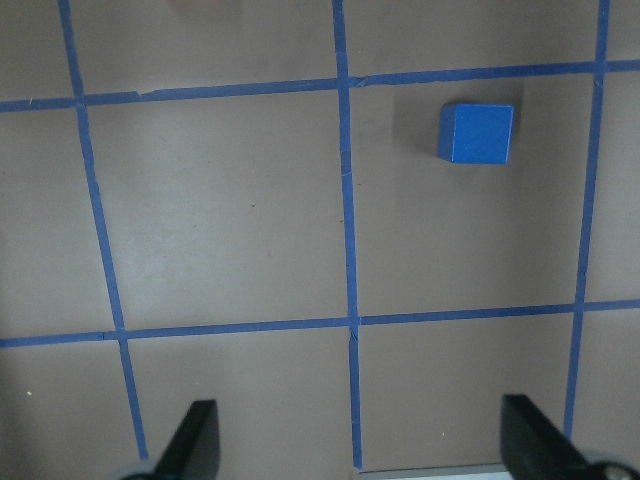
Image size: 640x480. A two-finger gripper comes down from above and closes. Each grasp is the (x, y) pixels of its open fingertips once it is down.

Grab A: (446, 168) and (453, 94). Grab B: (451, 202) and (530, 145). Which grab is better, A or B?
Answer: A

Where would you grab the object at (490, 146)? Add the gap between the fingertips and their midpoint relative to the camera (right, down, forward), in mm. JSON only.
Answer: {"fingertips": [[464, 170], [479, 95]], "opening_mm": 68, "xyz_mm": [134, -95, 422]}

